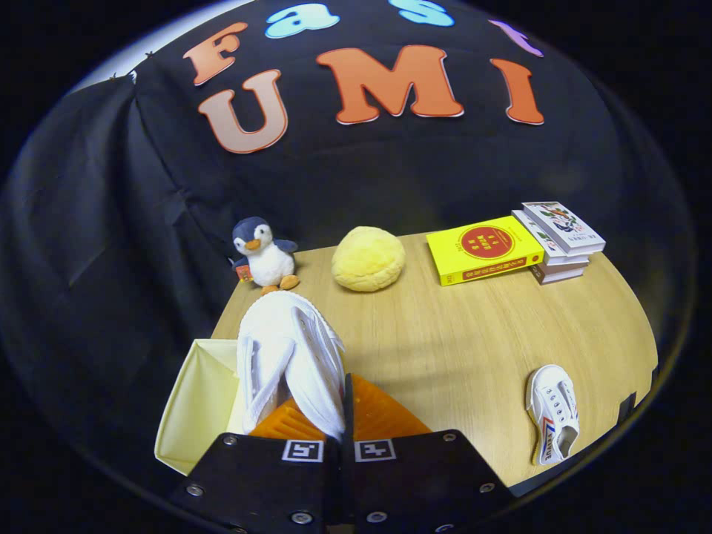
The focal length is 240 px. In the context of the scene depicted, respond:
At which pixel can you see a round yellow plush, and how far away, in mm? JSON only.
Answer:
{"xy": [368, 258], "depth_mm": 485}

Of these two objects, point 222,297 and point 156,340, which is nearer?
point 156,340

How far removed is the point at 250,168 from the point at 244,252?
0.363m

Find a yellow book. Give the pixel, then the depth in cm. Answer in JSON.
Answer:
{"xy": [483, 248], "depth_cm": 50.3}

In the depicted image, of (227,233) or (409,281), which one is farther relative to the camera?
(227,233)

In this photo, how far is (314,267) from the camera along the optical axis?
659 mm

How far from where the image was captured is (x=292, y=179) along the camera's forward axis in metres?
0.692

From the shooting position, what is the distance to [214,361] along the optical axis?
1.035 ft

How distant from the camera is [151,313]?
656mm

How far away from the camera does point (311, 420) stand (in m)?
0.086

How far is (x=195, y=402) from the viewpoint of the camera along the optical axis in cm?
24.8

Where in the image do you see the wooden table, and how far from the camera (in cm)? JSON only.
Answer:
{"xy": [449, 341], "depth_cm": 40.0}

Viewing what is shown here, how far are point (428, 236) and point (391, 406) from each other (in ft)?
1.842

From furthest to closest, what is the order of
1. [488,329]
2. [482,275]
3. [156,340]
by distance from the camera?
[156,340]
[482,275]
[488,329]

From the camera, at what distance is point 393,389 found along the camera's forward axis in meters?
0.347

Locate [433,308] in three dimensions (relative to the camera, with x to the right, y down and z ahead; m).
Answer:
(0.158, 0.096, 0.470)

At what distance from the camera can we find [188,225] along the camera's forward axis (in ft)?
2.557

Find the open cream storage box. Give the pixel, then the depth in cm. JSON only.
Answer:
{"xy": [193, 404], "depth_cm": 24.3}

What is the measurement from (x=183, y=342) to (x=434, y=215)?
1.095 metres

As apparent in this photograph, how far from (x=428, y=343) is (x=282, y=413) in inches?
14.50

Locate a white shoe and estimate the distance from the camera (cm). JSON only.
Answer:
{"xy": [290, 356], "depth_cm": 11.5}

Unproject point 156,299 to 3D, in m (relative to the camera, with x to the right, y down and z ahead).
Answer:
(-0.754, 0.133, 0.692)

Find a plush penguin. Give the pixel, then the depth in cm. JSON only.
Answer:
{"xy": [264, 256], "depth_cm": 55.6}
